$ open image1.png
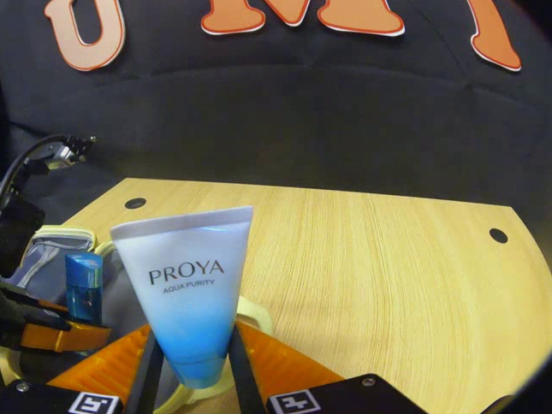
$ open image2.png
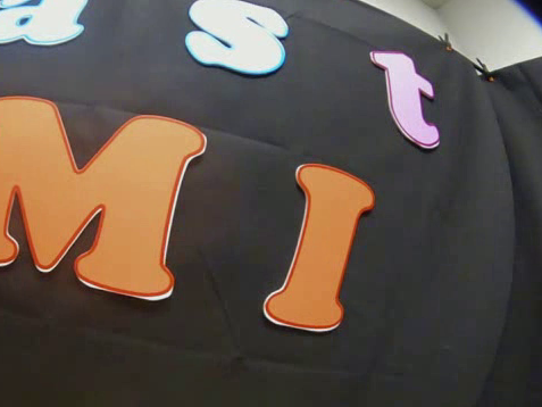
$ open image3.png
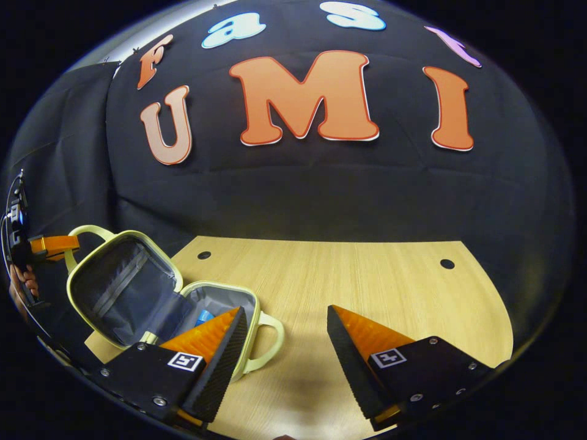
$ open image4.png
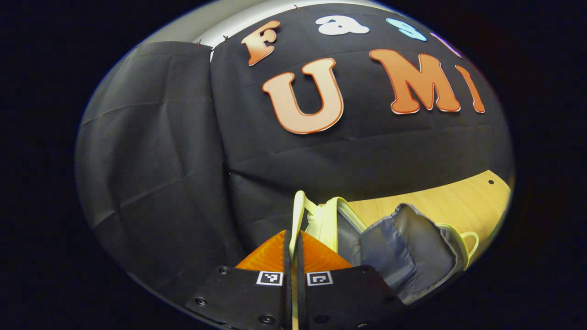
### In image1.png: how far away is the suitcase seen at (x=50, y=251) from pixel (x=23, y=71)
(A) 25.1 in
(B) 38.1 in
(A) 25.1 in

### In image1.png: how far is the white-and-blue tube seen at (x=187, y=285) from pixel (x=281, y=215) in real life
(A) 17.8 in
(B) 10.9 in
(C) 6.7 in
(A) 17.8 in

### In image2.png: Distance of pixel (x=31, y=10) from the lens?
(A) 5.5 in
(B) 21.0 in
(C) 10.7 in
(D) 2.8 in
(B) 21.0 in

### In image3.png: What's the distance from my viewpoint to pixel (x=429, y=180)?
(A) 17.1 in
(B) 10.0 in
(A) 17.1 in

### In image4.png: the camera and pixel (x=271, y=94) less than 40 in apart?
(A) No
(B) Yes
(B) Yes

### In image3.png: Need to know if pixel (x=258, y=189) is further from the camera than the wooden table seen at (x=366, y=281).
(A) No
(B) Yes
(B) Yes

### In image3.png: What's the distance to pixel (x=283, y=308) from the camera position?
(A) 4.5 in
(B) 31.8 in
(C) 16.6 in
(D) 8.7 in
(C) 16.6 in

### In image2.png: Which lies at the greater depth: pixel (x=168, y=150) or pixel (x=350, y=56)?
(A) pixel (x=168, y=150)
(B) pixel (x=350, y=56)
(B) pixel (x=350, y=56)

